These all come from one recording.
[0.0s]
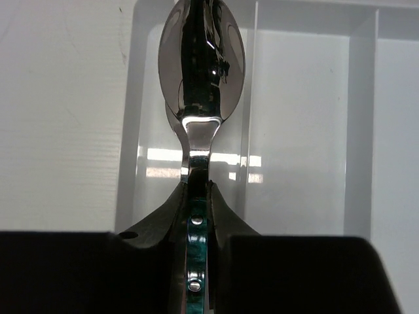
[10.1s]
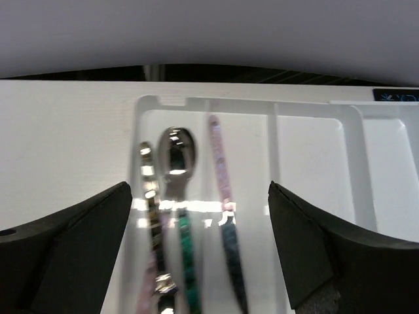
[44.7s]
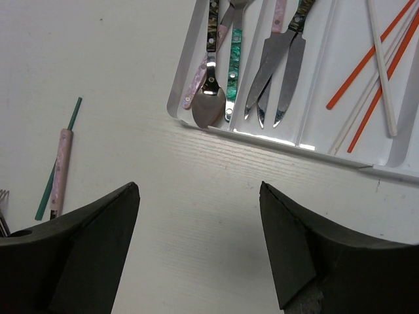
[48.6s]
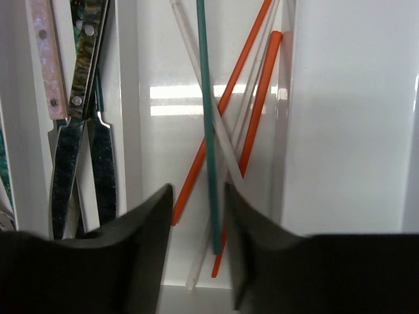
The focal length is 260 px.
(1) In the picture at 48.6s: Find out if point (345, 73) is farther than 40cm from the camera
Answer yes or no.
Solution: No.
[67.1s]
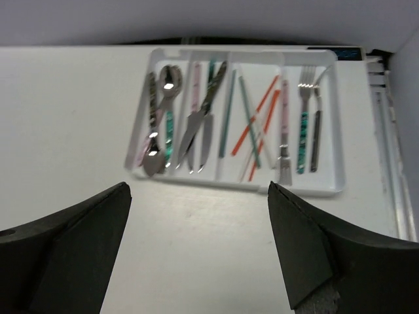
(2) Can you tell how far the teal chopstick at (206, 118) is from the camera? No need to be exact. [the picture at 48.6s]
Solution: About 18cm.
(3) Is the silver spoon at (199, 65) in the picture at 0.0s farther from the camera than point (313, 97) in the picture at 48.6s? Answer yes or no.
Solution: No.
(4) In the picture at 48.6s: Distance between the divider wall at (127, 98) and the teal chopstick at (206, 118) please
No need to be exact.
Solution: About 6cm.
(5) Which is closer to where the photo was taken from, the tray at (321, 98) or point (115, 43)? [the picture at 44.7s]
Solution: The tray at (321, 98).
